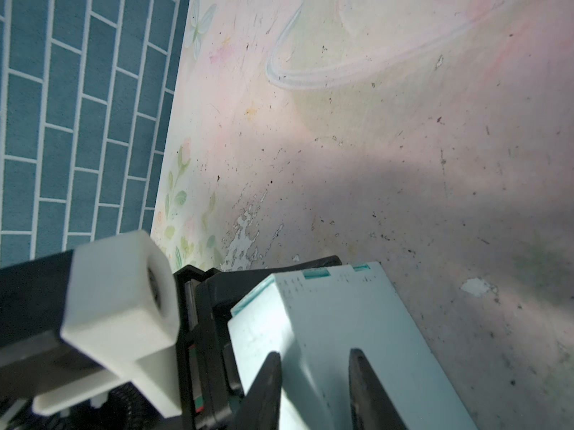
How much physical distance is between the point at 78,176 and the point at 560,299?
2.242 feet

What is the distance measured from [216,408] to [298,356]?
54 millimetres

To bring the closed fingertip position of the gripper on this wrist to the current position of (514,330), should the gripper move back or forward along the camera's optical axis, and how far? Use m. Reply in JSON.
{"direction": "forward", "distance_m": 0.024}

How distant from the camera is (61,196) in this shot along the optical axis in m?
0.514

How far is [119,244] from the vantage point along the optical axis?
83 mm

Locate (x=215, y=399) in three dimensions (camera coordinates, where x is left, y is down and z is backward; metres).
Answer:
(0.033, 0.081, -0.115)

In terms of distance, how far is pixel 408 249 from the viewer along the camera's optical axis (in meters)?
0.161

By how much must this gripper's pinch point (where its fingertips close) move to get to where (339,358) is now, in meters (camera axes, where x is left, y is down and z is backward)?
(-0.013, 0.003, -0.007)

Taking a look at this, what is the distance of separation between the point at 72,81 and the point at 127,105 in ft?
0.261

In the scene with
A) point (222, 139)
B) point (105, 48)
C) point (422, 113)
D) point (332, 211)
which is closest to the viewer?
point (422, 113)

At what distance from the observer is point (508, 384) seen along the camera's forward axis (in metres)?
0.115

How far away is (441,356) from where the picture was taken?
14.0cm

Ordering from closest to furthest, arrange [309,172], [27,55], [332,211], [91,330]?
[91,330], [332,211], [309,172], [27,55]

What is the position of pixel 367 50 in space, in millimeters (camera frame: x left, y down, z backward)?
(-67, -126, -198)

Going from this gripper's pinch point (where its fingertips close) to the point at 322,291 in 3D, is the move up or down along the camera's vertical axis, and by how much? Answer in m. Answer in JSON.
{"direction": "up", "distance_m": 0.018}

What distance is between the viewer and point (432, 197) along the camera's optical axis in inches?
5.97

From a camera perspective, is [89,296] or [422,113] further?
[422,113]

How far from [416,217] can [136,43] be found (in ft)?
1.959

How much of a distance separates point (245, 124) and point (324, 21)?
13.9 cm

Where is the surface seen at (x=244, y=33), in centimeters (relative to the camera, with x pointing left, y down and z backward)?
(5.3, -22.6, -34.1)

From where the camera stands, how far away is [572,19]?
111mm

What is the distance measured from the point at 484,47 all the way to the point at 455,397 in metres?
0.196

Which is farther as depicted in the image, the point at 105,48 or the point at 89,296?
the point at 105,48

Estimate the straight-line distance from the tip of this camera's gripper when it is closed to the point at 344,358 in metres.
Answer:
0.018

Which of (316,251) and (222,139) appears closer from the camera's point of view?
(316,251)

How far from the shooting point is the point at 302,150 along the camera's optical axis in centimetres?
24.3

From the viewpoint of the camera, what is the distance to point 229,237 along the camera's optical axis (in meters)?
0.333
